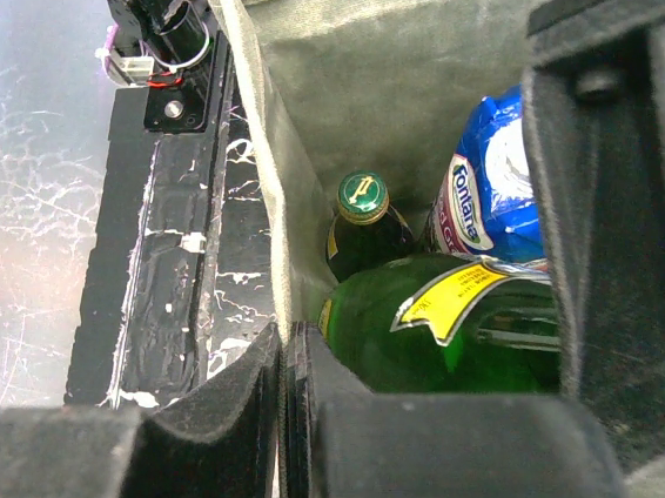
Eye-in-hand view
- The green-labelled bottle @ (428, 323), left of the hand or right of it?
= right
